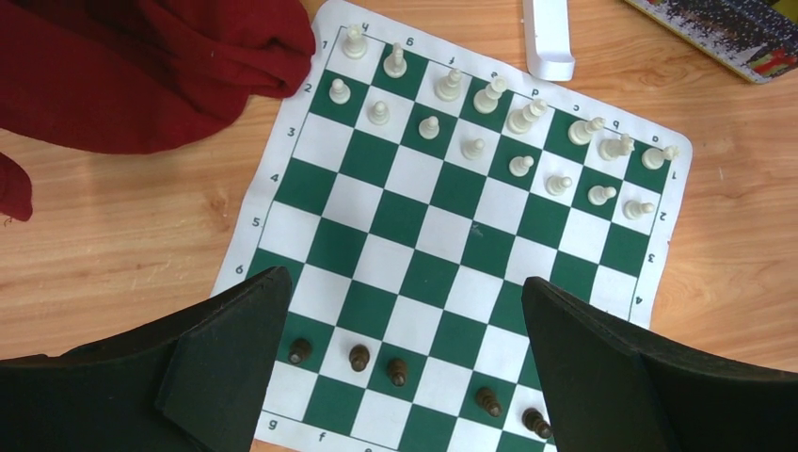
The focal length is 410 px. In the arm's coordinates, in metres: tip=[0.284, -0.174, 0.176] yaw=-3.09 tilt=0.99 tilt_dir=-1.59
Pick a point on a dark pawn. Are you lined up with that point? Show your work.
Dark pawn: at (359, 355)
Spot straight below the gripper: (381, 278)
Gap right in the picture ≈ -0.016 m
Gap up in the picture ≈ -0.055 m
Picture right, in the arm's axes = (cos(yaw), sin(yaw)) = (cos(-3.09), sin(-3.09)) = (-0.999, -0.052)
Picture up, in the arm's axes = (-sin(yaw), cos(yaw)) = (0.052, -0.999)
Move = gap right * picture right + gap up * picture up = -0.016 * (-0.999, -0.052) + (-0.055) * (0.052, -0.999) = (0.013, 0.056) m
Target = tip + move = (0.284, -0.174) + (0.013, 0.056) = (0.297, -0.118) m
Distance to move = sqrt(0.013^2 + 0.056^2) = 0.057 m
Lined up (within 0.02 m)? 0.057 >= 0.02, so no
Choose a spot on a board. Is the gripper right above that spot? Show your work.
Board: at (408, 233)
Spot straight below the gripper: (381, 278)
Gap right in the picture ≈ 0.020 m
Gap up in the picture ≈ 0.035 m
Picture right, in the arm's axes = (cos(yaw), sin(yaw)) = (cos(-3.09), sin(-3.09)) = (-0.999, -0.052)
Picture up, in the arm's axes = (-sin(yaw), cos(yaw)) = (0.052, -0.999)
Move = gap right * picture right + gap up * picture up = 0.020 * (-0.999, -0.052) + 0.035 * (0.052, -0.999) = (-0.018, -0.036) m
Target = tip + move = (0.284, -0.174) + (-0.018, -0.036) = (0.266, -0.210) m
Distance to move = sqrt((-0.018)^2 + (-0.036)^2) = 0.040 m
Lined up (within 0.02 m)? 0.040 >= 0.02, so no
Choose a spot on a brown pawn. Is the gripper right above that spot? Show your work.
Brown pawn: at (486, 395)
Spot straight below the gripper: (381, 278)
Gap right in the picture ≈ 0.081 m
Gap up in the picture ≈ -0.086 m
Picture right, in the arm's axes = (cos(yaw), sin(yaw)) = (cos(-3.09), sin(-3.09)) = (-0.999, -0.052)
Picture up, in the arm's axes = (-sin(yaw), cos(yaw)) = (0.052, -0.999)
Move = gap right * picture right + gap up * picture up = 0.081 * (-0.999, -0.052) + (-0.086) * (0.052, -0.999) = (-0.085, 0.082) m
Target = tip + move = (0.284, -0.174) + (-0.085, 0.082) = (0.199, -0.092) m
Distance to move = sqrt((-0.085)^2 + 0.082^2) = 0.118 m
Lined up (within 0.02 m)? 0.118 >= 0.02, so no
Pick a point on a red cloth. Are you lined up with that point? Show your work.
Red cloth: at (131, 75)
Spot straight below the gripper: (381, 278)
Gap right in the picture ≈ -0.170 m
Gap up in the picture ≈ 0.128 m
Picture right, in the arm's axes = (cos(yaw), sin(yaw)) = (cos(-3.09), sin(-3.09)) = (-0.999, -0.052)
Picture up, in the arm's axes = (-sin(yaw), cos(yaw)) = (0.052, -0.999)
Move = gap right * picture right + gap up * picture up = -0.170 * (-0.999, -0.052) + 0.128 * (0.052, -0.999) = (0.176, -0.119) m
Target = tip + move = (0.284, -0.174) + (0.176, -0.119) = (0.460, -0.293) m
Distance to move = sqrt(0.176^2 + (-0.119)^2) = 0.212 m
Lined up (within 0.02 m)? 0.212 >= 0.02, so no
